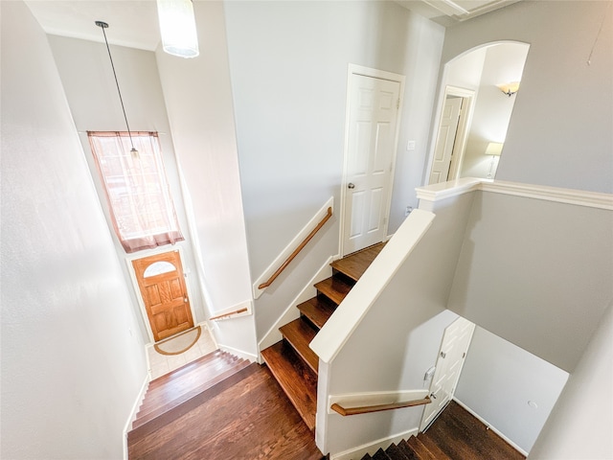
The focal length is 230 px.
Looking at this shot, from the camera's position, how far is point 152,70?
3.34 metres

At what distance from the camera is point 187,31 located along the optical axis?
48.3 inches

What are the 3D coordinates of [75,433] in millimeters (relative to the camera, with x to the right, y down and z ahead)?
(-1287, 1132, 1300)

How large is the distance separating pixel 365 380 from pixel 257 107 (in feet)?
6.92

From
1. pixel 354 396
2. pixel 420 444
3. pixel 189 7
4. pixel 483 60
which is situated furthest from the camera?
pixel 483 60

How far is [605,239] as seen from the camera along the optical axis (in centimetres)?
138

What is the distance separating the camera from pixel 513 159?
2512 mm

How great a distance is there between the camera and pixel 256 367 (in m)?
2.34

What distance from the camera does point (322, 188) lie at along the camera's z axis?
2.30 m

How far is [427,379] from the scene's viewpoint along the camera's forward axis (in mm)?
2566

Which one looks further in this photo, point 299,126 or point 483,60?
point 483,60

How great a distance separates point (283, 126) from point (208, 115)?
723 mm

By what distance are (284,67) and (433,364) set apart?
3245 mm

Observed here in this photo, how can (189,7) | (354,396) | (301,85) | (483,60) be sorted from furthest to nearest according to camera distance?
(483,60) > (301,85) > (354,396) > (189,7)

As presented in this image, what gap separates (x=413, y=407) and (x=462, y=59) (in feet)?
14.8

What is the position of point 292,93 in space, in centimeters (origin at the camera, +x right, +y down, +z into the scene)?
(-11, -109, 187)

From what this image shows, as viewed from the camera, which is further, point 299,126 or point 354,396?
point 299,126

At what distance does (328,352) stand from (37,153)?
2.32 metres

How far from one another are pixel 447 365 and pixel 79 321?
12.6 ft

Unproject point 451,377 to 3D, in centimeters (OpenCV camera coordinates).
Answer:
(208, 211, 335)

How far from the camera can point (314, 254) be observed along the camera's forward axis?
2.46 m

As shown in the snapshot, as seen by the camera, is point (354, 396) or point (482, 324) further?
point (482, 324)

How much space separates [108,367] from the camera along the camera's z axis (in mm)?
2066
